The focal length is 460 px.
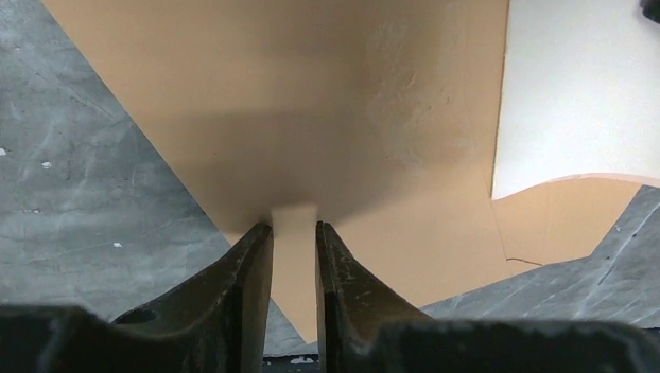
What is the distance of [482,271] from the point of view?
195mm

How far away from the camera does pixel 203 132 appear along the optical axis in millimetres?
119

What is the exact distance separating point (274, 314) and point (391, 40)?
123mm

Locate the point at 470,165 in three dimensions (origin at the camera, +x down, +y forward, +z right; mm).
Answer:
(-7, 148, 45)

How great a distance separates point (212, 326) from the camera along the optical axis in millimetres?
68

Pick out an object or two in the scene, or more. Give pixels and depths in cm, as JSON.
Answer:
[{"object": "letter", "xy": [594, 77], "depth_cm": 13.0}]

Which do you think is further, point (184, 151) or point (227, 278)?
point (184, 151)

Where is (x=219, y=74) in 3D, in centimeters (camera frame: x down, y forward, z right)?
(-2.7, 10.8, -2.7)

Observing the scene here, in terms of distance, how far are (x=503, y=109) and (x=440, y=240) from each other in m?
0.058

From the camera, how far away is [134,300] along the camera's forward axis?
6.47 inches

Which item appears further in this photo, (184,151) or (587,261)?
(587,261)

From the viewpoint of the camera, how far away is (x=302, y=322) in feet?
0.643

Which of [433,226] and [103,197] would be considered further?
[433,226]

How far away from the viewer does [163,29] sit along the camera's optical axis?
0.321 feet

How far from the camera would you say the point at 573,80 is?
130 millimetres

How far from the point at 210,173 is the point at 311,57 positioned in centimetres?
4.4

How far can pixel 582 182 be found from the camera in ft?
0.542

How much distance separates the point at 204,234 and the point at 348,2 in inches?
3.37
